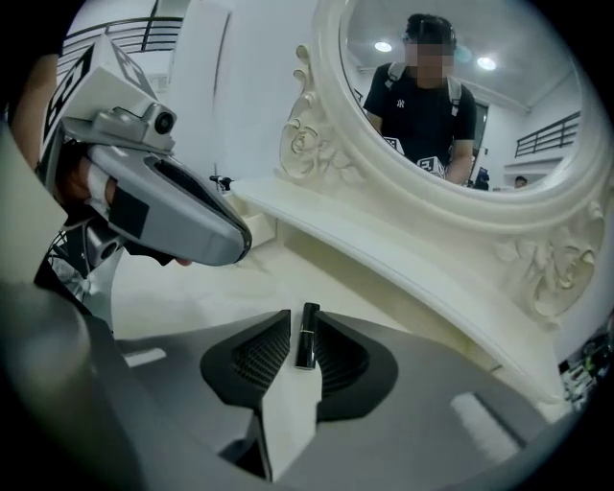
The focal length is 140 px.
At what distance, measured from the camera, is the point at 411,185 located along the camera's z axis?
16.3 centimetres

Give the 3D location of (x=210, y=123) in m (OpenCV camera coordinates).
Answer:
(-0.549, -0.686, 0.606)

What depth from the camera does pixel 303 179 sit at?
30.2cm

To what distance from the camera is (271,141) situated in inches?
15.38

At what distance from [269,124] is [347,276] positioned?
18.99 inches

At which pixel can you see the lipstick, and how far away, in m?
[308,346], 0.131 m

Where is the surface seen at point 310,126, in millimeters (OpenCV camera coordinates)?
(9, -224, 237)

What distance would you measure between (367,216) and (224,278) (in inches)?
10.04

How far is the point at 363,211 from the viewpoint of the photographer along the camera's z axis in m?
0.243

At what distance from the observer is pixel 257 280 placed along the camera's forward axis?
211mm

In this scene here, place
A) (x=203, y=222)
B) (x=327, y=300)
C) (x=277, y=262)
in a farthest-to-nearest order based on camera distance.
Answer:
(x=277, y=262) > (x=327, y=300) > (x=203, y=222)

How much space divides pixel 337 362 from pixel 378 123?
12.18 inches

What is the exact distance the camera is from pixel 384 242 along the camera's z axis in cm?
17.1

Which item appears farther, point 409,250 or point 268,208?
point 268,208

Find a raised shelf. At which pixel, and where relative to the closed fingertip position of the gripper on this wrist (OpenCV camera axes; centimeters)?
[384, 240], offset (10.9, -5.5, 6.8)

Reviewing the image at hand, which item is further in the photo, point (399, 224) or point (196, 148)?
point (196, 148)

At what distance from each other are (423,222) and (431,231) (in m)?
0.018

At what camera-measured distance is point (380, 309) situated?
0.189m

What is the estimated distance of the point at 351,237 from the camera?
169 millimetres
